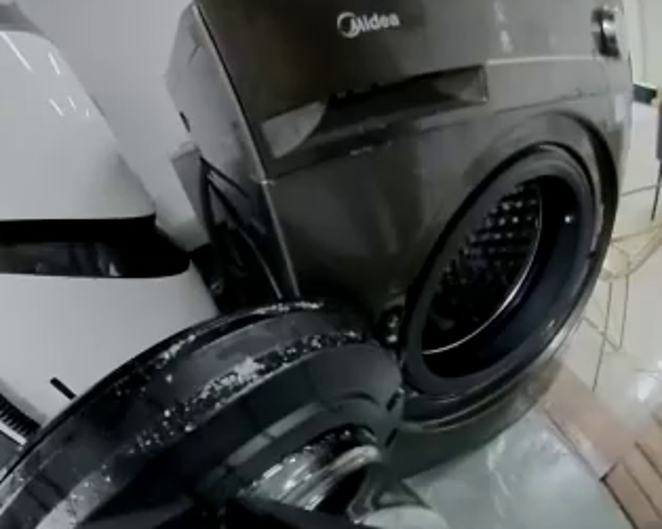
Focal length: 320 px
Estimate depth: the surface at (426, 161).
[A] 61 centimetres
[B] 133 centimetres
[C] 28 centimetres
-> C
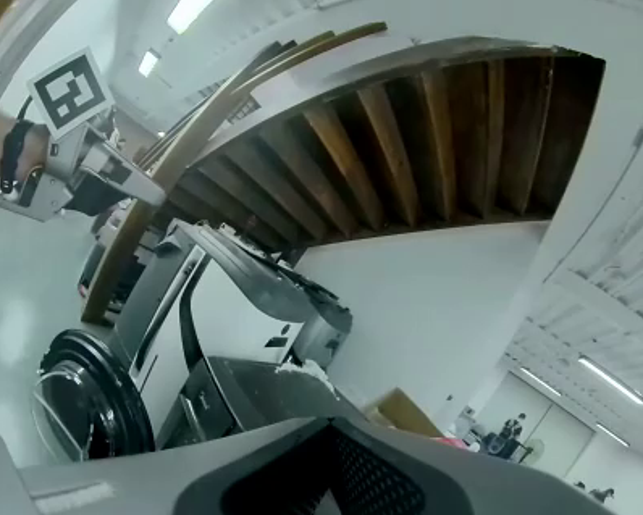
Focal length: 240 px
Estimate depth: the surface at (472, 226).
[A] 707 centimetres
[B] 165 centimetres
[C] 342 centimetres
[D] 1465 centimetres
-> B
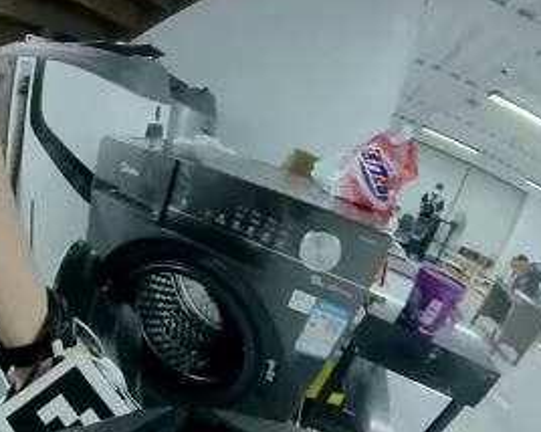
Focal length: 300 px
Estimate depth: the surface at (227, 396).
[A] 90 centimetres
[B] 42 centimetres
[C] 61 centimetres
[D] 28 centimetres
-> C
